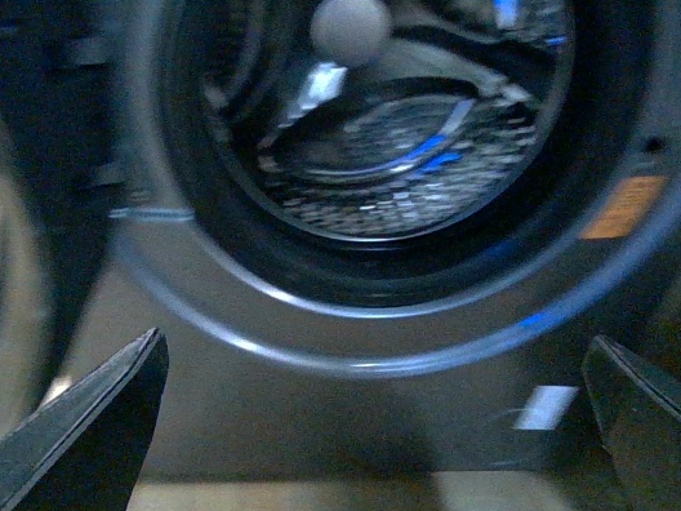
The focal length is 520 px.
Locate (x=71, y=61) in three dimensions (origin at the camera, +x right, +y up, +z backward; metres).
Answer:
(-0.164, 0.118, -0.305)

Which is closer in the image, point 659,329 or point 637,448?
point 637,448

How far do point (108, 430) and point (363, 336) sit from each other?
0.452 metres

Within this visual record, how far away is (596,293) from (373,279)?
215 millimetres

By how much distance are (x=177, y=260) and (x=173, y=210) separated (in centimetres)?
4.8

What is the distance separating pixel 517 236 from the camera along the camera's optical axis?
499mm

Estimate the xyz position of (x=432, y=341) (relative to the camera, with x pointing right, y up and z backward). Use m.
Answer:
(0.094, -0.088, -0.533)

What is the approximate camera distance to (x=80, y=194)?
1.104 feet

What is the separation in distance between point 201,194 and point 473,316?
28.9 cm

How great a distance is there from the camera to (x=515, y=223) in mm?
504

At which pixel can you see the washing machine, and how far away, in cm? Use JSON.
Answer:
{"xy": [232, 363], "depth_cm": 52.1}

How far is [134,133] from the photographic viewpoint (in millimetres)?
377

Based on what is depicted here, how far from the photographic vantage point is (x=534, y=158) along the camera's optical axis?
1.640ft

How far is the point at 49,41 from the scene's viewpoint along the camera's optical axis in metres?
0.282

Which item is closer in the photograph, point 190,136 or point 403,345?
point 190,136

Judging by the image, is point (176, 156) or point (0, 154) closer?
point (0, 154)

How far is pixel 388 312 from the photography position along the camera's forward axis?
510 mm

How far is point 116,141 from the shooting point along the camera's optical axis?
0.369 meters
